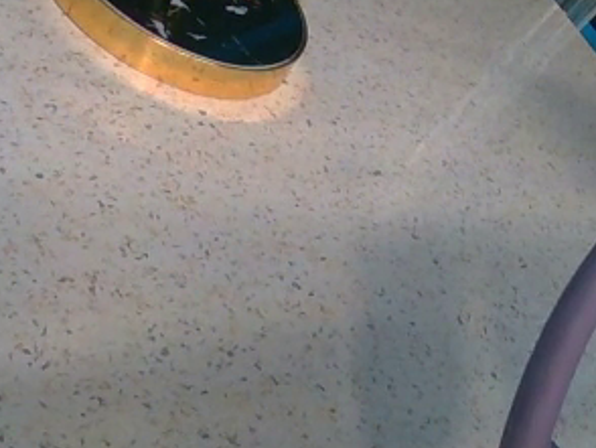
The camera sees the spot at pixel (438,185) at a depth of 48.3cm.
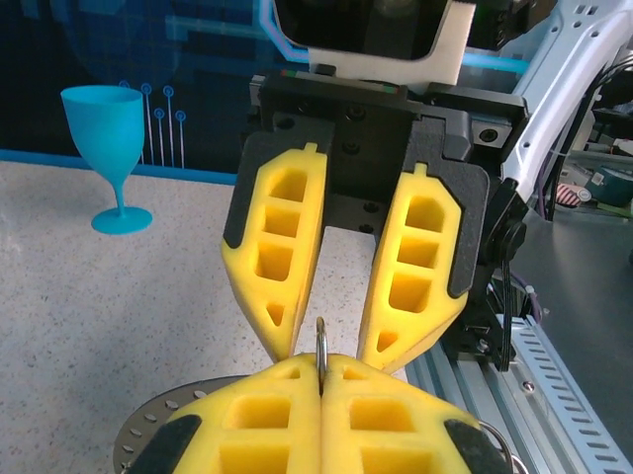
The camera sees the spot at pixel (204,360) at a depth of 33.8cm.
